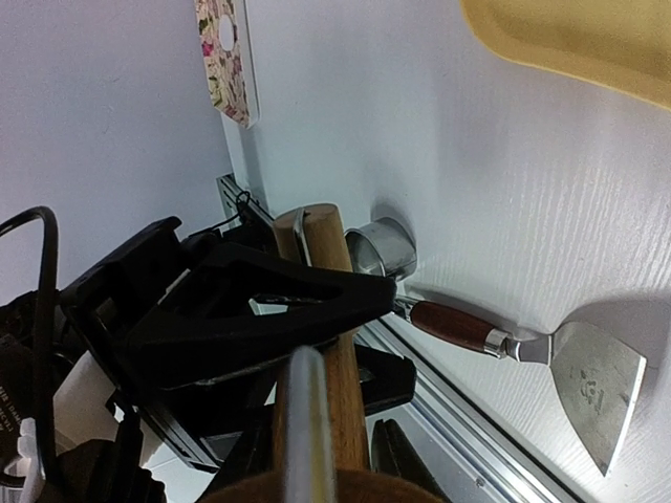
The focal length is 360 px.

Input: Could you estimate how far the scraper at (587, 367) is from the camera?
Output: It's 14.9 cm away.
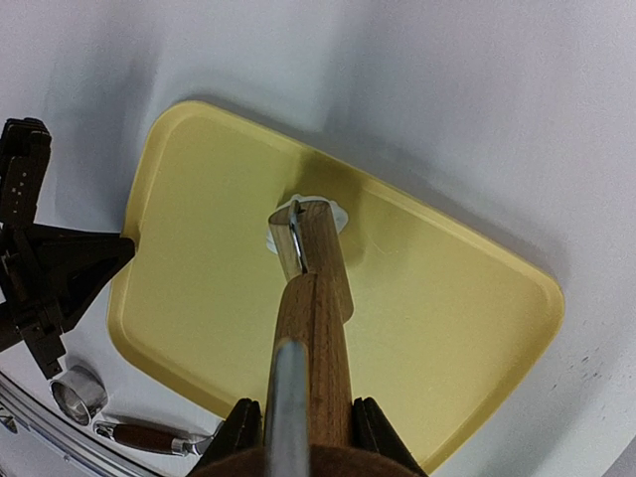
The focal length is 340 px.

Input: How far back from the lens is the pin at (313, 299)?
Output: About 11.7 cm from the camera.
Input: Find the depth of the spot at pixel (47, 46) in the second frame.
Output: Somewhere near 21.3 cm.
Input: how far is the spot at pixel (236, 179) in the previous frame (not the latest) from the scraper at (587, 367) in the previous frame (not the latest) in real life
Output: About 70.2 cm, straight-line.
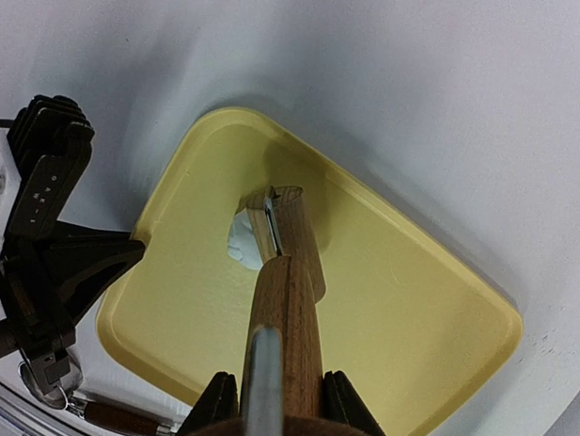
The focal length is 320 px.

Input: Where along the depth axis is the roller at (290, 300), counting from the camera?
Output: About 10.2 cm from the camera.
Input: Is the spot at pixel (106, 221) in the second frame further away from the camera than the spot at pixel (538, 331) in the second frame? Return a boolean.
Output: True
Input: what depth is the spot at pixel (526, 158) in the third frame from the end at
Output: Roughly 16.3 cm from the viewpoint.
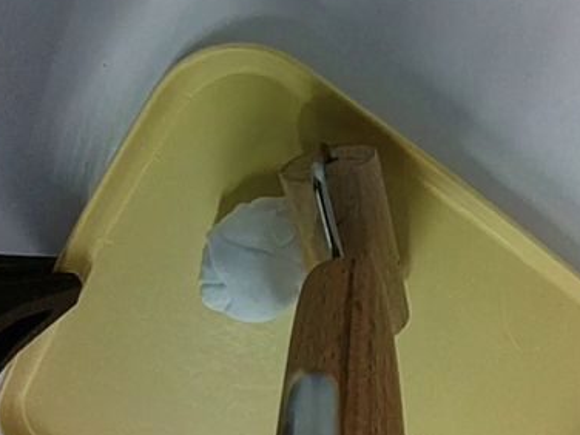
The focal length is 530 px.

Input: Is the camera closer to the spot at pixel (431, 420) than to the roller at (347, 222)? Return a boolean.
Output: False
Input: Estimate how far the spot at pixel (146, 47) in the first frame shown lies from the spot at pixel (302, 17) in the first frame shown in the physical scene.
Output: approx 42.6 cm
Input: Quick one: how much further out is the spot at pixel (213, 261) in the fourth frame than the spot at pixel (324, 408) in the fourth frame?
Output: That's about 9.0 cm.
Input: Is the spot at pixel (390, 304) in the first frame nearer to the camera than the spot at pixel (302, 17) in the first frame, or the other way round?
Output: Looks like the spot at pixel (390, 304) in the first frame.
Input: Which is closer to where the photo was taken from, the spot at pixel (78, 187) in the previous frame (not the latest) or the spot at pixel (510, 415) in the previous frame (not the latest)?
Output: The spot at pixel (78, 187) in the previous frame (not the latest) is closer.
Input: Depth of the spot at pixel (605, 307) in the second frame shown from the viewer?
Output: It's about 18.9 cm away.
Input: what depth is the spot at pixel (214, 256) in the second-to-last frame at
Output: The depth is 21.0 cm.
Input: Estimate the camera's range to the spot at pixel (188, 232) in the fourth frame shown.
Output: It's about 19.4 cm away.
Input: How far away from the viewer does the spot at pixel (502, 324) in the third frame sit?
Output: 22.5 cm, roughly.
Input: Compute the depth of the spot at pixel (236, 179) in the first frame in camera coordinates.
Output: Approximately 73.3 cm.
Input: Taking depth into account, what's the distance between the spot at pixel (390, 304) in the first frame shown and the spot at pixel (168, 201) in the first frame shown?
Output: Roughly 70.0 cm in a straight line.
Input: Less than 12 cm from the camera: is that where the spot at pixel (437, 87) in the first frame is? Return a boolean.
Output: False
